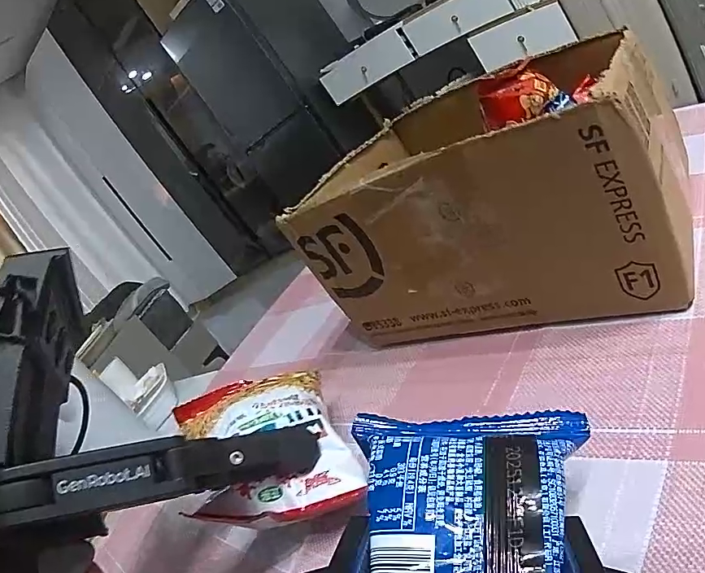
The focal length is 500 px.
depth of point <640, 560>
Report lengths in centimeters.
11.3 cm
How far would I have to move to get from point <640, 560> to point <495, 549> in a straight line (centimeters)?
6.4 cm
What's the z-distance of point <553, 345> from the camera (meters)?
0.221 m
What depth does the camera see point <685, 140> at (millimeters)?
315 mm
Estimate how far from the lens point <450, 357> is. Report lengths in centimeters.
26.6 cm
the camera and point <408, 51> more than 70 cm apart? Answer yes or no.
yes
